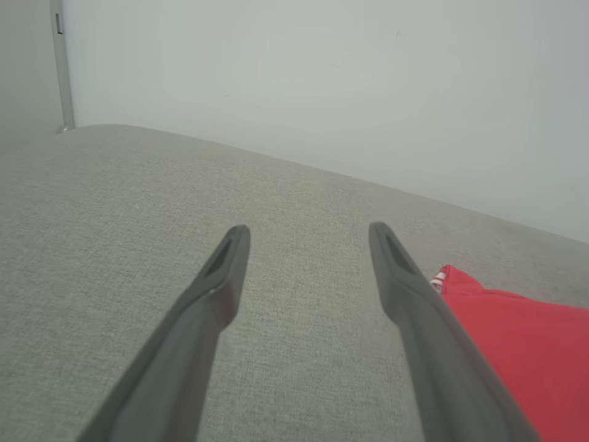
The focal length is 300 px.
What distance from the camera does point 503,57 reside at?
1.806 ft

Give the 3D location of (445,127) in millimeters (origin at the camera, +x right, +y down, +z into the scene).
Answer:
(338, -210, 632)

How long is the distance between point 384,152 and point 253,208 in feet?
1.431

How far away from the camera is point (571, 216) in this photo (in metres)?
0.713

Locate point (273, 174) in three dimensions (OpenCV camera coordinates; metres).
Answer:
(-0.031, -0.072, 0.459)

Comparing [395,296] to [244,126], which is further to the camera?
[244,126]

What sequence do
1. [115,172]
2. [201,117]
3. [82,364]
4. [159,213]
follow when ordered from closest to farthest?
[82,364]
[159,213]
[115,172]
[201,117]

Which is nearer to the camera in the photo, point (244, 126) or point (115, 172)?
point (115, 172)

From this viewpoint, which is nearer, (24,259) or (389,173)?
(24,259)

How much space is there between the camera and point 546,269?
385 mm

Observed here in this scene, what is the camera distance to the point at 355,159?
688 mm

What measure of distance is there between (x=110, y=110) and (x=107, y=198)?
1.666 ft

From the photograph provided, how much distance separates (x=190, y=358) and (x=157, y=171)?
14.23 inches

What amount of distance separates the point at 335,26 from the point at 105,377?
2.073 ft

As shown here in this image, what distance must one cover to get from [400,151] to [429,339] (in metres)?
0.669

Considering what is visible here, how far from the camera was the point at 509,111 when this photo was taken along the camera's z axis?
60.1cm

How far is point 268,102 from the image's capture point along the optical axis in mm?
649

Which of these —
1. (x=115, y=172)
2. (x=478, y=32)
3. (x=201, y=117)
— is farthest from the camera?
(x=201, y=117)

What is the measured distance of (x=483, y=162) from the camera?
66.3 centimetres

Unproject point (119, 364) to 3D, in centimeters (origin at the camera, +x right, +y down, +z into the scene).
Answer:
(-10.6, 8.7, 19.2)

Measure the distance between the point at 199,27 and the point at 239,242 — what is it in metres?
0.652

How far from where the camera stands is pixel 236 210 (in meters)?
0.340

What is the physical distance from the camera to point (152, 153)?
42.5 centimetres
